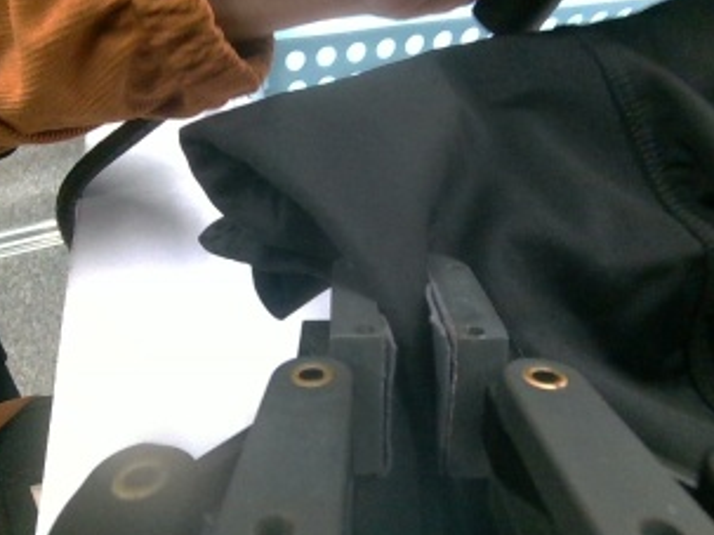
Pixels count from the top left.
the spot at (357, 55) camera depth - 35.0 cm
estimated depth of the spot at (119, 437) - 19.6 cm
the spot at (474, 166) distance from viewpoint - 14.3 cm
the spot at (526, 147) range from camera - 15.8 cm
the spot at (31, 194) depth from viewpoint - 132.7 cm
